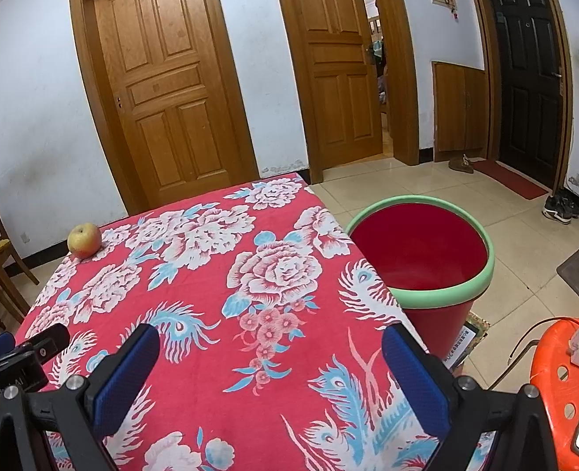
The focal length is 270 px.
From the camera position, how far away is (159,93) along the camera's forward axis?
1.535 meters

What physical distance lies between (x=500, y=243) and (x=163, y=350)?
4.857 ft

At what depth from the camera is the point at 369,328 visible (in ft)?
0.743

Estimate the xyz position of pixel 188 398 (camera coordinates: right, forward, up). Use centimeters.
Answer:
(-8.2, 18.4, -13.5)

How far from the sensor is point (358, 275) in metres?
0.287

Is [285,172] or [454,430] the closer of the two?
[454,430]

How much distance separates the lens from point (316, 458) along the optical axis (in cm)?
13.6

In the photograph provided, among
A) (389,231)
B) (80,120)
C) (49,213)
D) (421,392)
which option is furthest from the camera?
(49,213)

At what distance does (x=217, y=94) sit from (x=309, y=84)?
24.55 inches

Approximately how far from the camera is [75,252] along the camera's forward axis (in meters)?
0.392

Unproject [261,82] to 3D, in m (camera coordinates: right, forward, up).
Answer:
(-0.160, 1.500, 0.965)

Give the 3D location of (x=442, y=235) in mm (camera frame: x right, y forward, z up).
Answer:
(280, 437, 2)

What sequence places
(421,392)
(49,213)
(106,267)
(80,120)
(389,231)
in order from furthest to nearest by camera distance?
(49,213) → (80,120) → (389,231) → (106,267) → (421,392)

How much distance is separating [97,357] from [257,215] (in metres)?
0.321

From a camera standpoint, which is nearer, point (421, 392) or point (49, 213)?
point (421, 392)

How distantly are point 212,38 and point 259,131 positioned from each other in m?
0.705

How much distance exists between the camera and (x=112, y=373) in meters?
0.066

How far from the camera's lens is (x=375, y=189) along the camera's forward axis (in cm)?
173.4

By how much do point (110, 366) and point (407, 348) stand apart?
10.7 cm

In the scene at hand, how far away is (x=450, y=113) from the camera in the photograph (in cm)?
184.9

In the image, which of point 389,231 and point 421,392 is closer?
point 421,392

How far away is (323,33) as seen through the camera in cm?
162.7

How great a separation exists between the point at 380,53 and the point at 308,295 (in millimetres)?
2565
